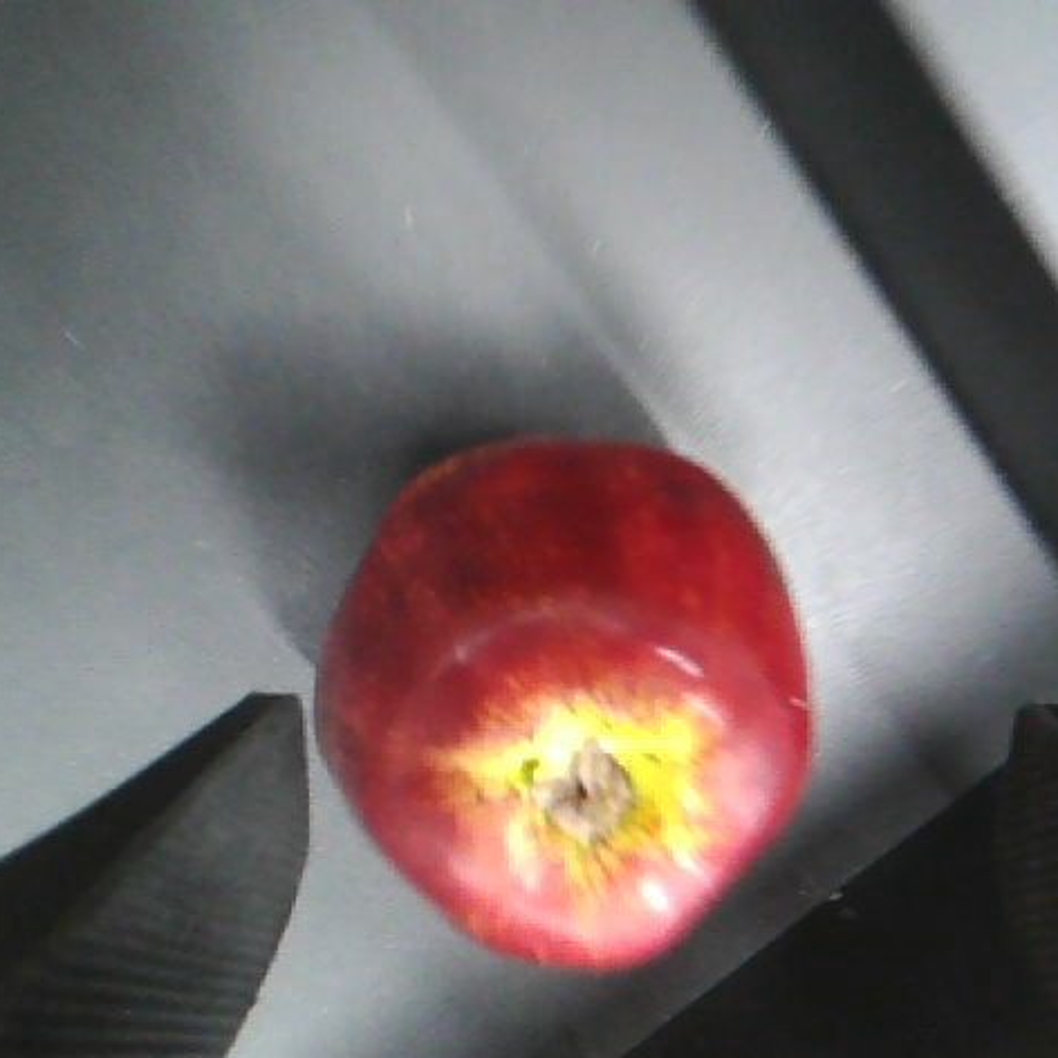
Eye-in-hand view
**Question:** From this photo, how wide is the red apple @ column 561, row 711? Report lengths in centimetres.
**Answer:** 7.3

